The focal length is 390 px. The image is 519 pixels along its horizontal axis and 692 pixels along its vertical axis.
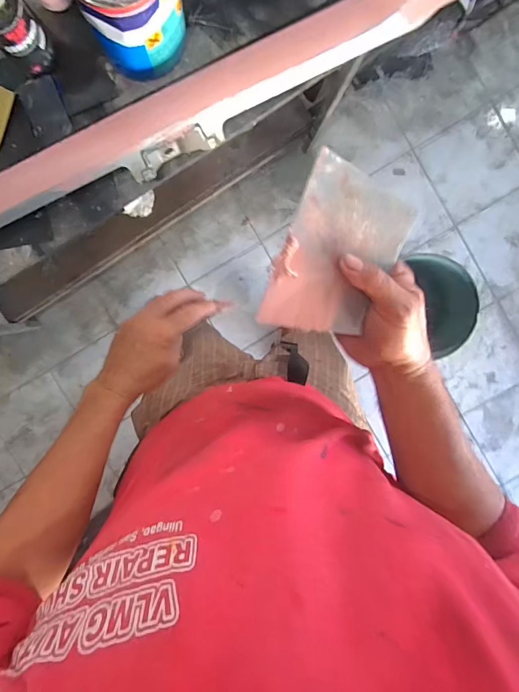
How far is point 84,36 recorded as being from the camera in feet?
2.246

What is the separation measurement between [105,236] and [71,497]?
41.23 inches

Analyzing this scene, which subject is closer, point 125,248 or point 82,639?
point 82,639

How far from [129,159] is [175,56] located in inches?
9.07

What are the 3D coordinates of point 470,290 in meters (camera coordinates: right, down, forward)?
(0.587, -0.166, 1.180)

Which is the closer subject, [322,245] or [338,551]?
[338,551]

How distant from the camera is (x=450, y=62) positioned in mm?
1479

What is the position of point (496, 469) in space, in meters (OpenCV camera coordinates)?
(0.899, 0.466, 1.686)

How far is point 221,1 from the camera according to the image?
71.9 cm

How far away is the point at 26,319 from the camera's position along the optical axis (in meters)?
1.242

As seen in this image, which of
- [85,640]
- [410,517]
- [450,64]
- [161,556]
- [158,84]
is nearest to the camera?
[85,640]

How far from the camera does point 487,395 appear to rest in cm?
162.6

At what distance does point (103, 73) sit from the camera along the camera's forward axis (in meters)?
0.697

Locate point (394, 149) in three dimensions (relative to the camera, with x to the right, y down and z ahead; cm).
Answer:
(48.8, -73.3, 145.1)

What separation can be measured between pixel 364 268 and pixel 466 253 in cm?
144.6

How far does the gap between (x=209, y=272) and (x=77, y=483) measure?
1.067 metres

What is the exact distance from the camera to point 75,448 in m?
0.407

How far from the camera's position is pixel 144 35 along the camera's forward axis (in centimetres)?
57.6

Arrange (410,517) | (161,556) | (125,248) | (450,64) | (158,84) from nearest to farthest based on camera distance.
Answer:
(161,556) → (410,517) → (158,84) → (125,248) → (450,64)

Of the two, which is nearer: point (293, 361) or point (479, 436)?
point (293, 361)

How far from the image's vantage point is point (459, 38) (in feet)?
4.984

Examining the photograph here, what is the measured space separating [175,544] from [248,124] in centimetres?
75.7

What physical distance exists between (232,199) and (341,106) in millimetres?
513
